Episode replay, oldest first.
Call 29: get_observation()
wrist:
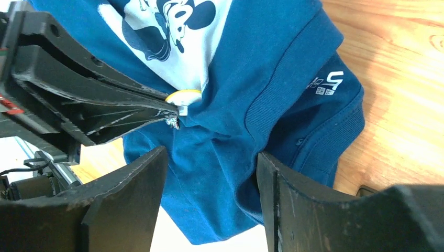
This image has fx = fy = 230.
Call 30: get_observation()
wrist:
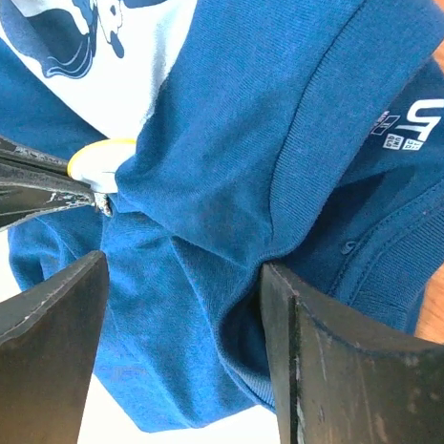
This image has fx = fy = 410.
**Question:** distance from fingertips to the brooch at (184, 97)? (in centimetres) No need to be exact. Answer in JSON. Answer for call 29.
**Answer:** {"answer_cm": 7}

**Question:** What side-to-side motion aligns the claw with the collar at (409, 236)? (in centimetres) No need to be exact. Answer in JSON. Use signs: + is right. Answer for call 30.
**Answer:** {"right_cm": 7}

